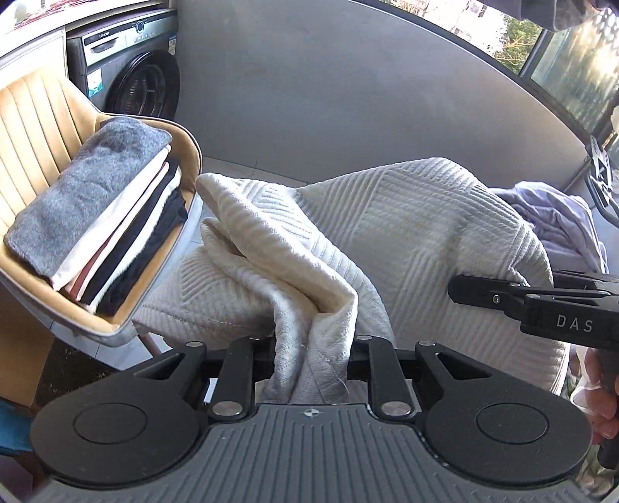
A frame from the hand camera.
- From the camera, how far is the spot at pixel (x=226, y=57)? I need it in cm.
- 107.3 centimetres
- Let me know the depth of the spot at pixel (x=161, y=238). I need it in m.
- 0.596 metres
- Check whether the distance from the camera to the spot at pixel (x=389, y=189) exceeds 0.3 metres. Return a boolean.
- False
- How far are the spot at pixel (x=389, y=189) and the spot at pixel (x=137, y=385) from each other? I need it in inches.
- 6.5 inches
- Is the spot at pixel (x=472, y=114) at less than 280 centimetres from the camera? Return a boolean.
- True
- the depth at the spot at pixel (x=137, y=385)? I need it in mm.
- 62 millimetres
